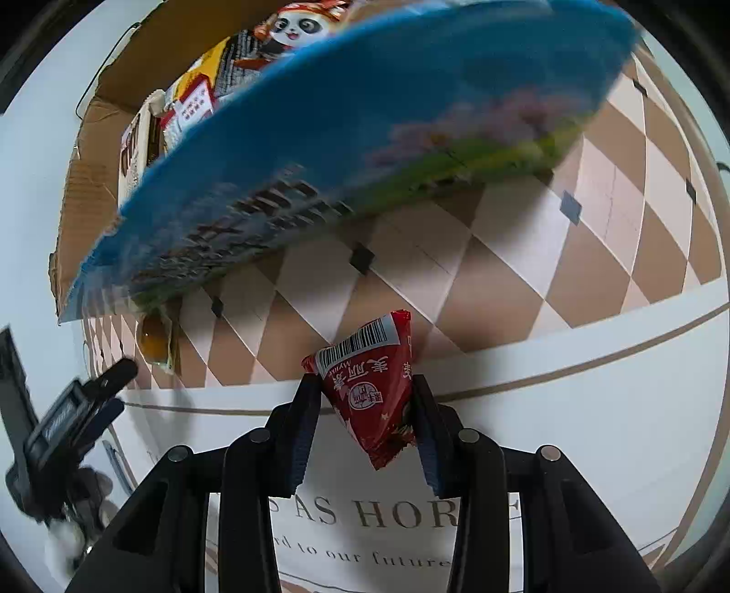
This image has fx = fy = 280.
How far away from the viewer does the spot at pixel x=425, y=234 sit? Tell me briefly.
Roughly 13.6 cm.
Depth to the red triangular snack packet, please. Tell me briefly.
About 9.7 cm from the camera.
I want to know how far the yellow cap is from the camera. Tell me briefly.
I don't see a yellow cap.
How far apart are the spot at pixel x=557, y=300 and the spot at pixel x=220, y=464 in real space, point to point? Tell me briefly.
Roughly 15.4 cm in a straight line.
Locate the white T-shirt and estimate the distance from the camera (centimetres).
I don't see any white T-shirt in this image.
